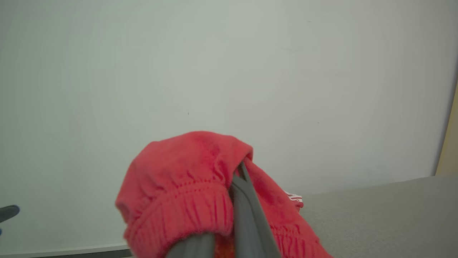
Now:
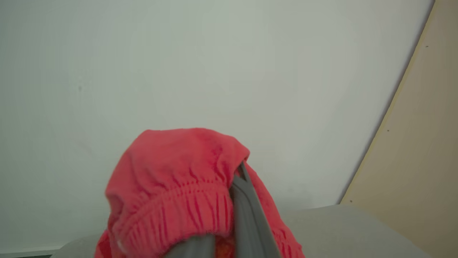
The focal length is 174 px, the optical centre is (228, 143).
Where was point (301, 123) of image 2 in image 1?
[344, 102]
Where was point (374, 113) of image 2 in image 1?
[417, 76]
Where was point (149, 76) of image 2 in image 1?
[217, 95]
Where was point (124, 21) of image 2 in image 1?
[196, 63]
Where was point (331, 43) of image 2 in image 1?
[352, 27]
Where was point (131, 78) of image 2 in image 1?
[206, 99]
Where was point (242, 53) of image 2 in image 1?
[278, 59]
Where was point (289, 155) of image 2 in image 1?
[340, 134]
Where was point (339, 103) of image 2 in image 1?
[376, 75]
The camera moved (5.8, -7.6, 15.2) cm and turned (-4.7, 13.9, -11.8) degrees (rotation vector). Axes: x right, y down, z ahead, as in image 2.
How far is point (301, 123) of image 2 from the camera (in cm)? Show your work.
Match in image 1: (344, 102)
Lens distortion: small
Without the rotation = (344, 102) rotated by (4.7, -13.9, 11.8) degrees = (299, 111)
Disparity in y = 111 - 123 = -12 px
Pixels from centre = 111 - 143 = -32 px
Depth = (focal length · move down - pixels from centre · move ahead) / disparity = (174 · (-7.6) - (-32) · 15.2) / (-12) = (-1322.4 - (-486.4)) / (-12) = -836 / (-12) = 69.7 cm
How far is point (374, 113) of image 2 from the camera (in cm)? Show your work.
Match in image 1: (417, 76)
Lens distortion: too large to triangulate
Depth ≈ 80.6 cm
